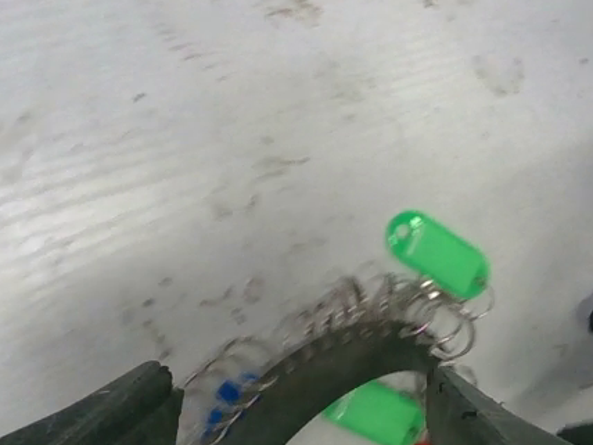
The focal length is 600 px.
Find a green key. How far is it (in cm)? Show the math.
Location: (426, 244)
Endpoints: (424, 275), (452, 232)
Size in the image = √((452 − 424)² + (275 − 232)²) = 51 px
Physical size ≈ 2.2 cm
Depth = focal length × physical size ÷ size in the image = 600 × 2.2 ÷ 51 = 25.9 cm
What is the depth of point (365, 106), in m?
0.233
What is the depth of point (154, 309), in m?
0.211
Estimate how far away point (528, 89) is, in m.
0.259
